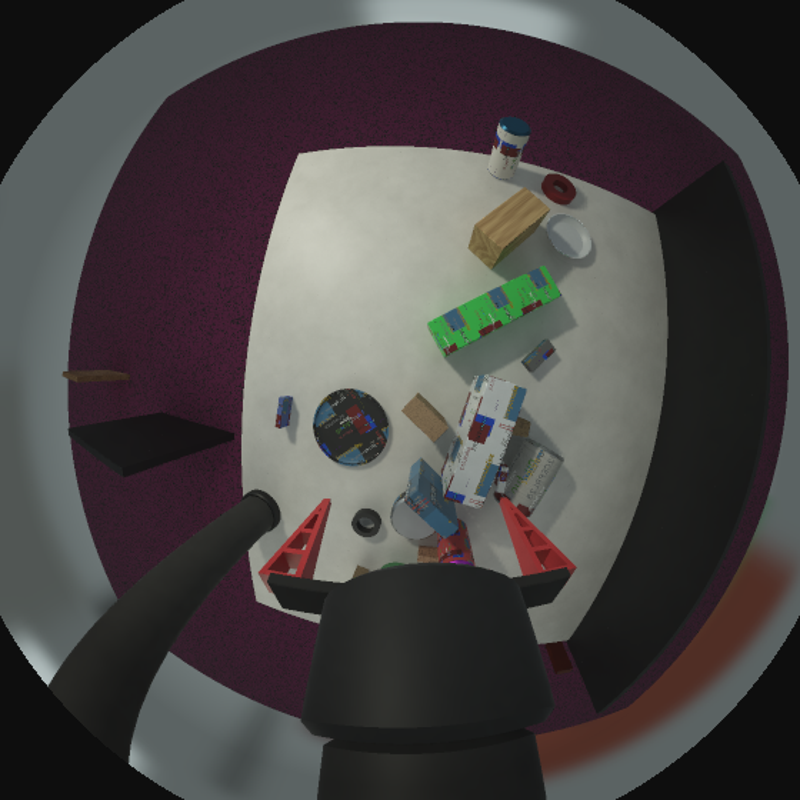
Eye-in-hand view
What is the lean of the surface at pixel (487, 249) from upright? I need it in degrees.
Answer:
0
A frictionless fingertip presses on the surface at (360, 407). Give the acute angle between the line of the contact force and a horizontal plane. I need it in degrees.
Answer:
89
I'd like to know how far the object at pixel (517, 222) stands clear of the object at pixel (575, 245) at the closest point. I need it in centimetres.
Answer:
2
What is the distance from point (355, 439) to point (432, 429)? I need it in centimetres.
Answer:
16
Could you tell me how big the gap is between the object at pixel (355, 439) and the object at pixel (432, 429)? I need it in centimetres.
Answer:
4
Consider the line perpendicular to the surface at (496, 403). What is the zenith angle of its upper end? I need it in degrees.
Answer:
0
